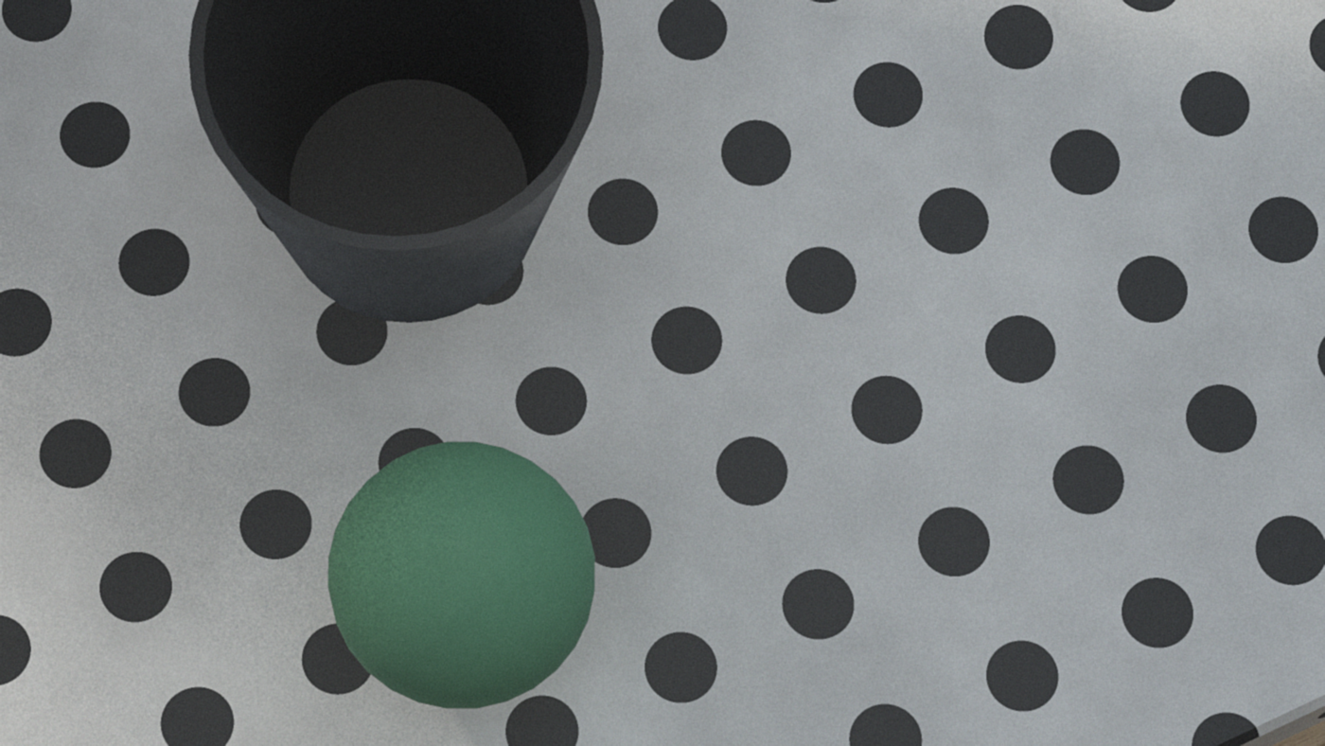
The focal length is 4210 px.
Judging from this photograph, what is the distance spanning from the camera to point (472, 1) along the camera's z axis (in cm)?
91.2

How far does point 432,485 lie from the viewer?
87.2cm

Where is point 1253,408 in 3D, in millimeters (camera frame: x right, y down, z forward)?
(132, 8, 938)

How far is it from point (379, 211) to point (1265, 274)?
0.654 ft

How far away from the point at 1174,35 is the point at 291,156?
0.668 feet

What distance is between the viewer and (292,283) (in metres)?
0.940

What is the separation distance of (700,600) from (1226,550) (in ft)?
0.382

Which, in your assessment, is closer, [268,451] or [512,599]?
[512,599]

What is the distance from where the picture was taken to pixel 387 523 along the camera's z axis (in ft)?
2.857

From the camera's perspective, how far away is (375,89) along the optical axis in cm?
94.9

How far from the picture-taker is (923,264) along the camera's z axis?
94.5cm

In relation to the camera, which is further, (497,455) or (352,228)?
(352,228)

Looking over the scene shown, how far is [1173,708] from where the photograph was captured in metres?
0.918

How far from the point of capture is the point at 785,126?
0.954m

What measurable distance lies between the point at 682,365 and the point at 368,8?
0.346 feet

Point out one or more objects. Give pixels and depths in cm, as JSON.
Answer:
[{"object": "ball", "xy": [461, 575], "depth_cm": 86.4}]

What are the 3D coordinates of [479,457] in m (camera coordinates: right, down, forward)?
(-0.038, 0.018, 0.880)
